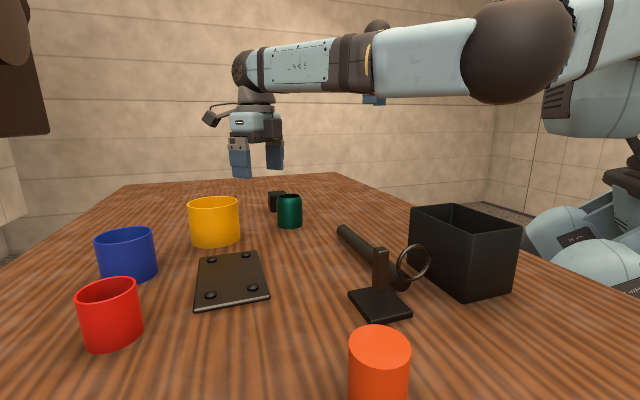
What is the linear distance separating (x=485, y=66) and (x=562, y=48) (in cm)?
6.1

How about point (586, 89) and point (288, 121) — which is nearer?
point (586, 89)

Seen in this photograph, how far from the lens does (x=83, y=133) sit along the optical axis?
2.177 m

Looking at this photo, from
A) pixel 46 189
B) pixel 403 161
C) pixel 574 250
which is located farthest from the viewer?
pixel 403 161

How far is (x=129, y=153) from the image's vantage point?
2302 millimetres

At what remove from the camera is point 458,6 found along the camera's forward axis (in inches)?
113.87

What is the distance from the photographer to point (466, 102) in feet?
10.485

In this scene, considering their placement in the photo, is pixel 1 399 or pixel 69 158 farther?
pixel 69 158

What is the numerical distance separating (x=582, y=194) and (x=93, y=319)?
136.54 inches

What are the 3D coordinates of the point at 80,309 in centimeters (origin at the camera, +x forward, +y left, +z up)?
(29.6, 24.2, -11.1)

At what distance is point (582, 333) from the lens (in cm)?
33.5

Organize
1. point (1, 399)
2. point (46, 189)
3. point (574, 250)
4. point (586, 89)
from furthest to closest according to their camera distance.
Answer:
point (46, 189) > point (574, 250) > point (586, 89) > point (1, 399)

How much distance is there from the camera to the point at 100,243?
0.415m

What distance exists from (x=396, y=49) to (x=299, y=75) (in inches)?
5.99

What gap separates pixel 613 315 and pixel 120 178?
2.777 m

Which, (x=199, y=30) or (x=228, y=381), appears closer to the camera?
(x=228, y=381)

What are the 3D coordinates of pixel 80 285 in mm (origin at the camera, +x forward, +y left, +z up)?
(440, 359, -128)

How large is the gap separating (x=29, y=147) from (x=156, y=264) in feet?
8.130

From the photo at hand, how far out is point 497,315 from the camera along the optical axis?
0.367 metres

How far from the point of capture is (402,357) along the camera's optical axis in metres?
0.226

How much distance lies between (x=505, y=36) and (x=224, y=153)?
8.152 feet

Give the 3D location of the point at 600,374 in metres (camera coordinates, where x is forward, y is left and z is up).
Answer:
(0.281, -0.269, -0.167)

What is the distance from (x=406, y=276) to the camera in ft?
1.360
